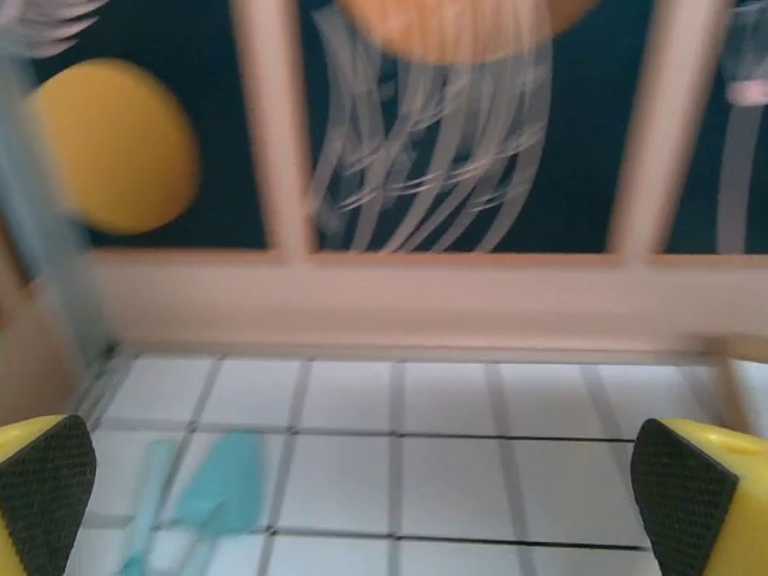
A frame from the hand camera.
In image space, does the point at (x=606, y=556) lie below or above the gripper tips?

below

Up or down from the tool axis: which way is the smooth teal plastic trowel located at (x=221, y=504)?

down

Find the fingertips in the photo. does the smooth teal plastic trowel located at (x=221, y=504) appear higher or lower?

lower

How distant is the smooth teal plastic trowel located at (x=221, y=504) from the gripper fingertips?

427 mm

